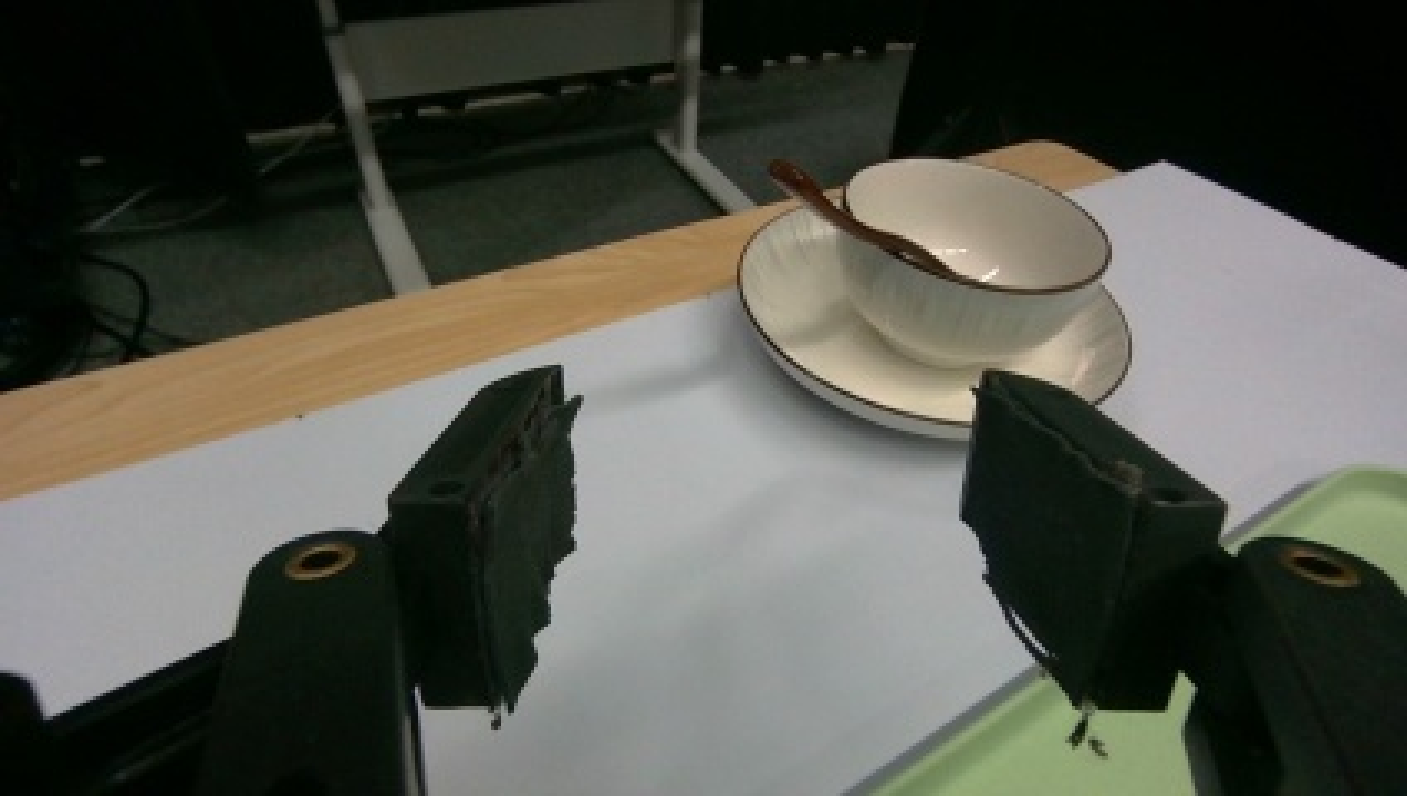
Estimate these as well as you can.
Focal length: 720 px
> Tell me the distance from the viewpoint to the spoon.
0.221 m
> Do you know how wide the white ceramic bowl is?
0.108 m
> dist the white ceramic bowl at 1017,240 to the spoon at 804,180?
0.170 m
